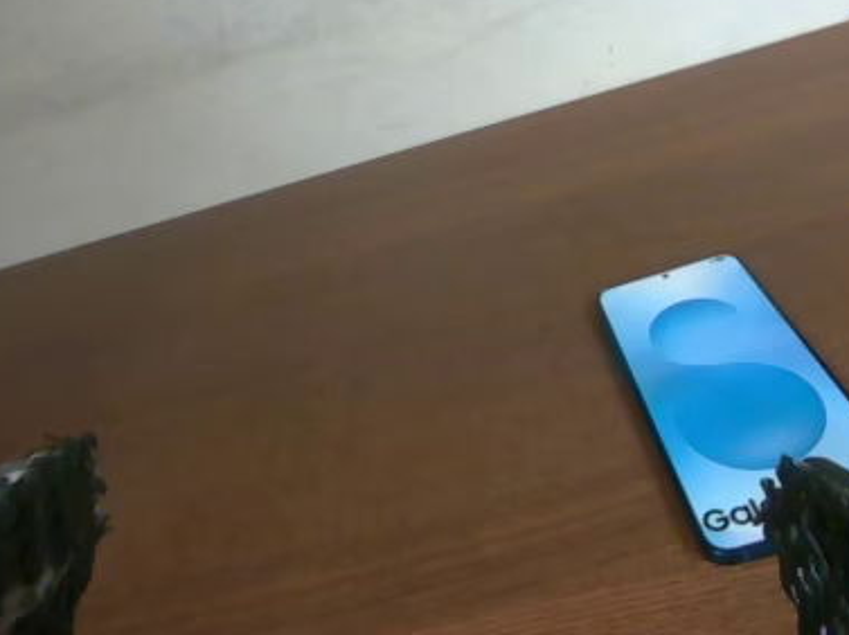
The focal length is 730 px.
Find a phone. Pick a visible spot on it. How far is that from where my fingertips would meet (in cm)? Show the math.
Where the fingertips would meet: at (441, 490), depth ≈ 9.5 cm
Phone: at (751, 406), depth ≈ 29.2 cm
Ahead = object depth - fingertip depth = 29.2 - 9.5 = 19.7 cm
Right of the fingertips ≈ 12.2 cm
Down from the fingertips ≈ 3.7 cm
Straight-line distance = sqrt(ahead^2 + right^2 + down^2) = sqrt(19.7^2 + 12.2^2 + 3.7^2) = 23.5 cm
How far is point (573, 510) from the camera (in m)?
0.286
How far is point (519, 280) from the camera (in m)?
0.426
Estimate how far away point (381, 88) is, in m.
0.605
